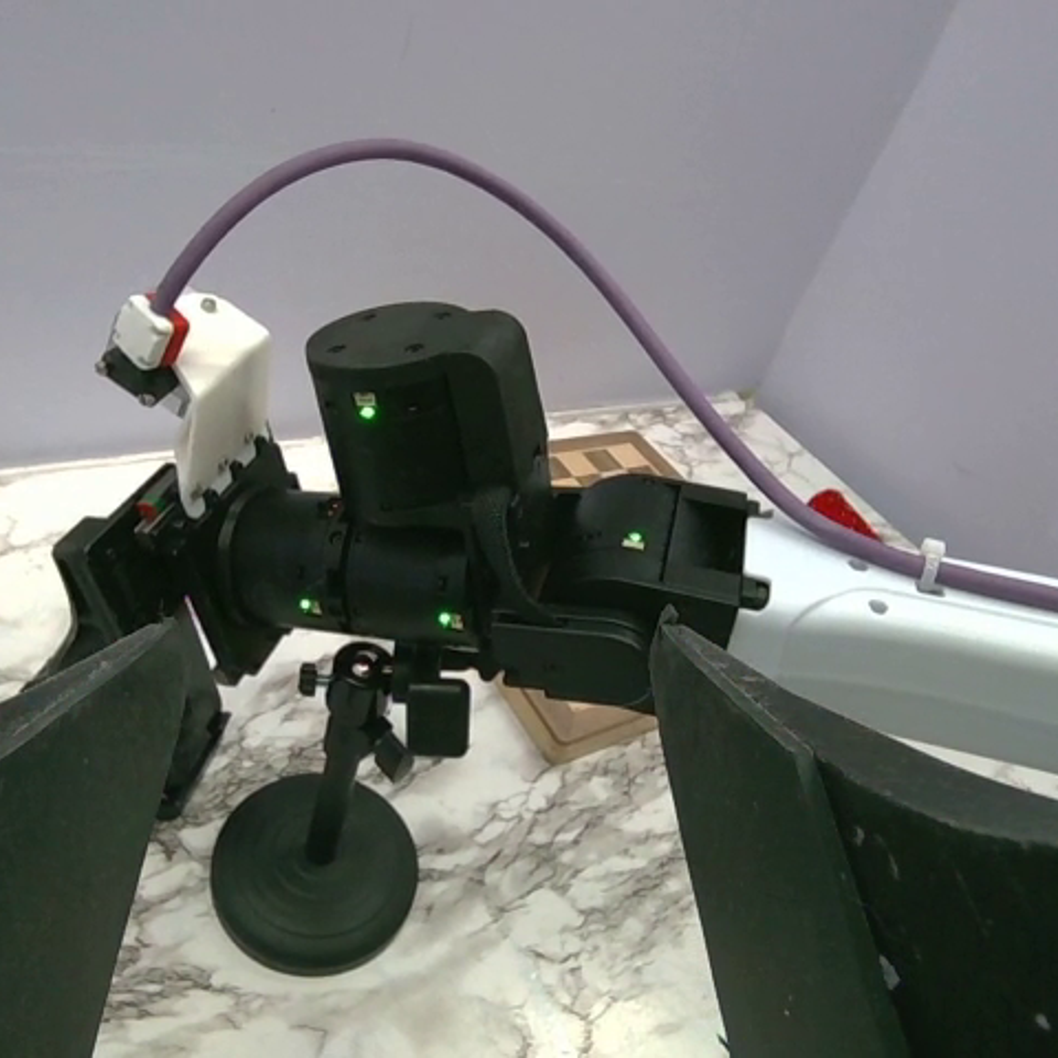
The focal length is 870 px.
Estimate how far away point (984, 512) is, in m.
0.83
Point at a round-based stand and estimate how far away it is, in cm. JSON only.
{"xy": [311, 920], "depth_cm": 44.0}
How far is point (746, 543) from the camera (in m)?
0.28
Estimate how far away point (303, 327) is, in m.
0.70
